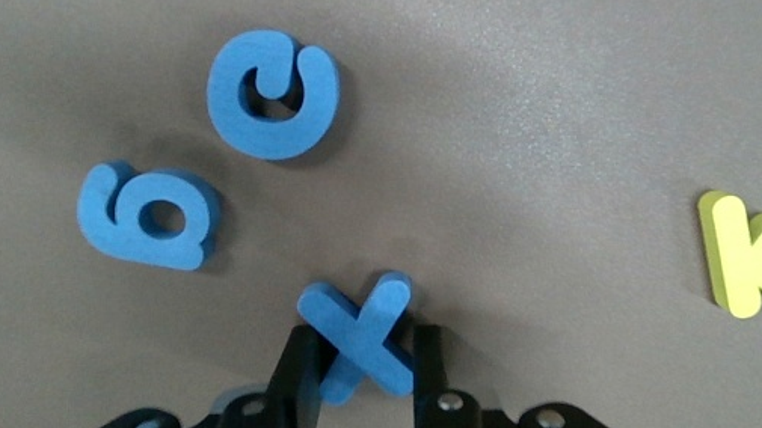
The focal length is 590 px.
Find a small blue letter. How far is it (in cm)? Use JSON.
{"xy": [118, 223], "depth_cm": 14.3}
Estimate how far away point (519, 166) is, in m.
0.152
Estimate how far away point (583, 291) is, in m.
0.156
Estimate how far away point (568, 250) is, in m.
0.155
